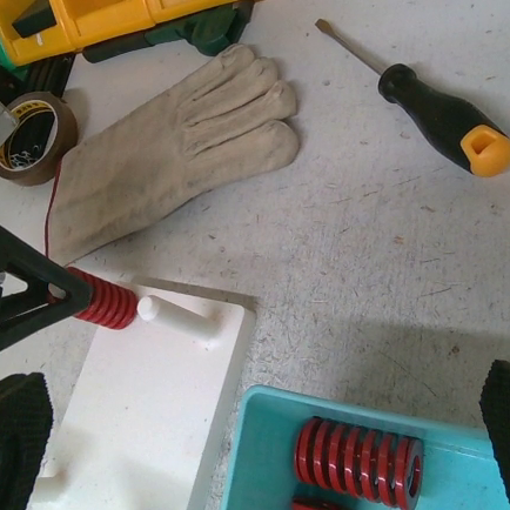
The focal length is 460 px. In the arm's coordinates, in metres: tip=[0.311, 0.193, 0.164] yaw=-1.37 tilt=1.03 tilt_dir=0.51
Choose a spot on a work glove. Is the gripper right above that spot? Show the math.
Work glove: pixel (213, 132)
Going straight down, the gripper lands at: (375, 427)
Gap right in the picture: about -0.107 m
Gap up in the picture: about 0.208 m
Picture right, in the arm's axes = (cos(yaw), sin(yaw)) = (cos(-1.37), sin(-1.37)) = (0.199, -0.980)
Picture up, in the arm's axes = (-sin(yaw), cos(yaw)) = (0.980, 0.199)
Move = gap right * picture right + gap up * picture up = -0.107 * (0.199, -0.980) + 0.208 * (0.980, 0.199) = (0.183, 0.146) m
New position = tip + move = (0.311, 0.193) + (0.183, 0.146) = (0.494, 0.339) m
Distance to move = sqrt(0.183^2 + 0.146^2) = 0.234 m
Lined up (within 0.02 m)? 0.234 >= 0.02, so no
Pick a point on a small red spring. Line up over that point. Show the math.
Small red spring: pixel (111, 310)
Going straight down, the gripper lands at: (375, 427)
Gap right in the picture: about -0.170 m
Gap up in the picture: about 0.077 m
Picture right, in the arm's axes = (cos(yaw), sin(yaw)) = (cos(-1.37), sin(-1.37)) = (0.199, -0.980)
Picture up, in the arm's axes = (-sin(yaw), cos(yaw)) = (0.980, 0.199)
Move = gap right * picture right + gap up * picture up = -0.170 * (0.199, -0.980) + 0.077 * (0.980, 0.199) = (0.042, 0.182) m
New position = tip + move = (0.311, 0.193) + (0.042, 0.182) = (0.353, 0.375) m
Distance to move = sqrt(0.042^2 + 0.182^2) = 0.187 m
Lined up to begin with (within 0.02 m)? 0.187 >= 0.02, so no
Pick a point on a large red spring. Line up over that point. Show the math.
Large red spring: pixel (364, 463)
Going straight down, the gripper lands at: (375, 427)
Gap right in the picture: about -0.016 m
Gap up in the picture: about -0.011 m
Picture right, in the arm's axes = (cos(yaw), sin(yaw)) = (cos(-1.37), sin(-1.37)) = (0.199, -0.980)
Picture up, in the arm's axes = (-sin(yaw), cos(yaw)) = (0.980, 0.199)
Move = gap right * picture right + gap up * picture up = -0.016 * (0.199, -0.980) + (-0.011) * (0.980, 0.199) = (-0.014, 0.013) m
New position = tip + move = (0.311, 0.193) + (-0.014, 0.013) = (0.297, 0.206) m
Distance to move = sqrt((-0.014)^2 + 0.013^2) = 0.019 m
Lined up to begin with (within 0.02 m)? 0.019 < 0.02, so yes
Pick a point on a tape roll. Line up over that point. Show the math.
Tape roll: pixel (33, 165)
Going straight down, the gripper lands at: (375, 427)
Gap right in the picture: about -0.319 m
Gap up in the picture: about 0.253 m
Picture right, in the arm's axes = (cos(yaw), sin(yaw)) = (cos(-1.37), sin(-1.37)) = (0.199, -0.980)
Picture up, in the arm's axes = (-sin(yaw), cos(yaw)) = (0.980, 0.199)
Move = gap right * picture right + gap up * picture up = -0.319 * (0.199, -0.980) + 0.253 * (0.980, 0.199) = (0.184, 0.363) m
New position = tip + move = (0.311, 0.193) + (0.184, 0.363) = (0.495, 0.556) m
Distance to move = sqrt(0.184^2 + 0.363^2) = 0.407 m
Lined up to begin with (within 0.02 m)? 0.407 >= 0.02, so no
